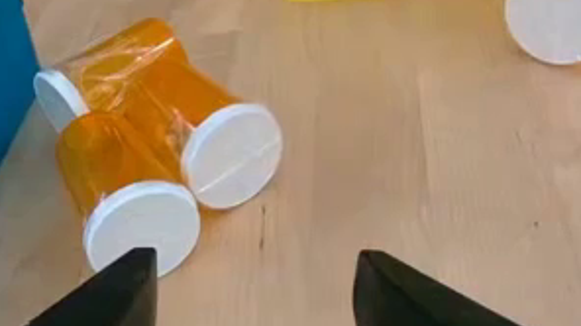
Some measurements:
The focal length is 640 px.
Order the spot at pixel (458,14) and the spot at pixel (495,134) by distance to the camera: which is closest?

the spot at pixel (495,134)

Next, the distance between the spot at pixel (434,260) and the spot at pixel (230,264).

approximately 7.7 centimeters

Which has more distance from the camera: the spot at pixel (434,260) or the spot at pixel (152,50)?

the spot at pixel (152,50)

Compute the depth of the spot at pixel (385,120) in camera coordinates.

approximately 29.8 centimeters

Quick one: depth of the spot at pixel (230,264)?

approximately 25.3 centimeters

